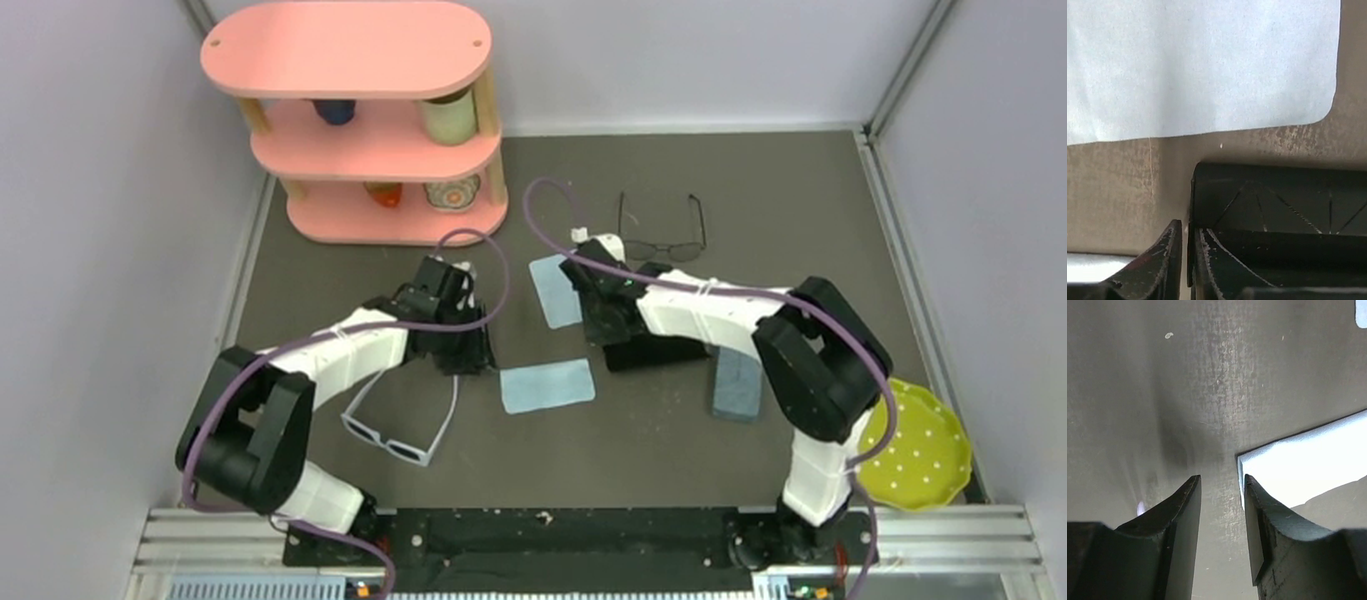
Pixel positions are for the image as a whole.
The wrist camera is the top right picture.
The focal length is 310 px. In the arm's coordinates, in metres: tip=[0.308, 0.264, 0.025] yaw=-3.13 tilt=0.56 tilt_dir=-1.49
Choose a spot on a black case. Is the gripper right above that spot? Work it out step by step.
Black case: pixel (1322, 220)
Going straight down, the gripper lands at: (1189, 216)
Error right in the image ≈ 0.061 m
Error up in the image ≈ 0.007 m
Image right, in the arm's axes = (cos(yaw), sin(yaw)) = (cos(-3.13), sin(-3.13)) = (-1.000, -0.012)
Image up, in the arm's axes = (-sin(yaw), cos(yaw)) = (0.012, -1.000)
Move = error right · image right + error up · image up = 0.061 · (-1.000, -0.012) + 0.007 · (0.012, -1.000) = (-0.061, -0.008) m
New position = tip + move = (0.308, 0.264) + (-0.061, -0.008) = (0.247, 0.256) m
Distance to move = √((-0.061)² + (-0.008)²) = 0.062 m
Lined up (within 0.02 m)? 0.062 ≥ 0.02, so no
